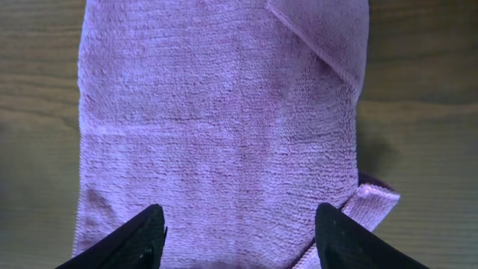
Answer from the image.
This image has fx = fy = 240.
Which direction, left or right, aligns the end effector with the purple cloth at column 221, row 79? Left, I think.
please estimate depth for the purple cloth at column 221, row 79 It's about 196 mm away.
What's the gripper-frame vertical offset between the gripper's line and the purple cloth at column 221, row 79? Estimate: 29 mm up.
